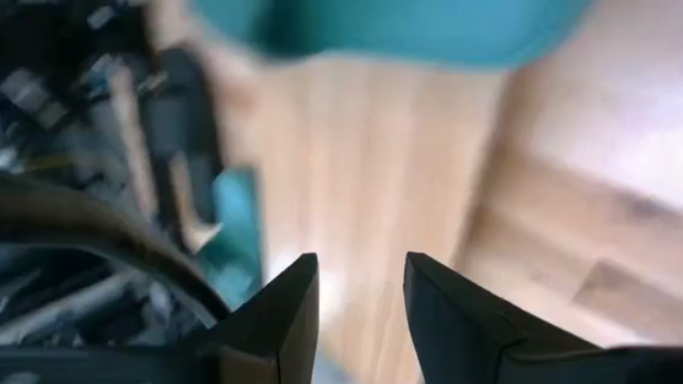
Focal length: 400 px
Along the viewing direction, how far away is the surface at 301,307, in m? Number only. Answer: 0.073
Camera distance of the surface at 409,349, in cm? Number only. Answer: 31.0
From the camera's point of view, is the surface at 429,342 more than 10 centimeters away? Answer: nope
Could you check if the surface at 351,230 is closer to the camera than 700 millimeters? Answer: yep
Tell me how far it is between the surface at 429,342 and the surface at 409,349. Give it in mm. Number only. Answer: 246
